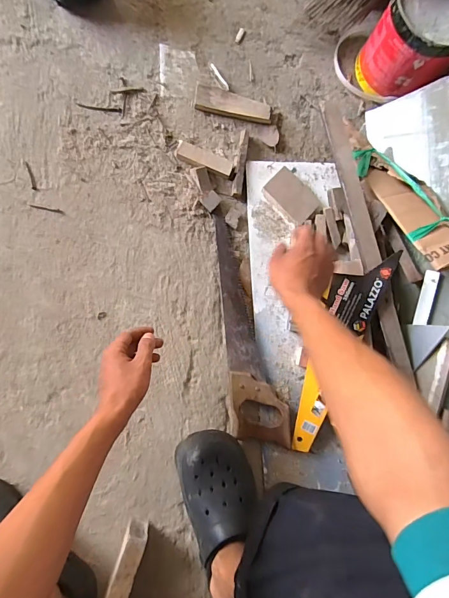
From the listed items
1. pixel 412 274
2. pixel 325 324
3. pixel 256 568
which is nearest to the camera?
pixel 325 324

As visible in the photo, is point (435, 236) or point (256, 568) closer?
point (256, 568)

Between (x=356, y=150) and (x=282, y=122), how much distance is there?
15.0 cm

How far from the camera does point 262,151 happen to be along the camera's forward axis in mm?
688

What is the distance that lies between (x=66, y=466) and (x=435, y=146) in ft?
2.350

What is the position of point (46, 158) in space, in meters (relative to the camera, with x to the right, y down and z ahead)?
(-0.314, -0.247, 0.635)

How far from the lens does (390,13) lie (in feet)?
1.965

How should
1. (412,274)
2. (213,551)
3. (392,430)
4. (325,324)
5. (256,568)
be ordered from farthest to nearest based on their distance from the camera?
(412,274) > (213,551) > (256,568) > (325,324) > (392,430)

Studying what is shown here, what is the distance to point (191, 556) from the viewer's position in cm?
61.1

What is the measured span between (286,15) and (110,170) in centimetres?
47.2

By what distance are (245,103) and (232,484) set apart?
662 mm

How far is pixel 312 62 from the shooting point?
28.33 inches

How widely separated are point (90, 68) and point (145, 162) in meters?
0.201

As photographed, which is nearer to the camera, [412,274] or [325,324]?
[325,324]

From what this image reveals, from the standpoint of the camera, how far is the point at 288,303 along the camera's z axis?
47.3cm

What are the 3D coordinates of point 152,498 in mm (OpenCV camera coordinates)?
(-122, 338, 610)

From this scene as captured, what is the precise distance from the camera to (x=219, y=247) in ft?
2.134

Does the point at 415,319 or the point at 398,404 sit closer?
the point at 398,404

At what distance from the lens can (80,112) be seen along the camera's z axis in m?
0.648

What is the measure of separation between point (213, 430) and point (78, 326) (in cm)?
29.0

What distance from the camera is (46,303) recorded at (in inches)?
24.10

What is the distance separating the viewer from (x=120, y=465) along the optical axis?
0.601 m

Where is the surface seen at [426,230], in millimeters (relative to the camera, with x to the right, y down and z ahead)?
(322, -109, 575)
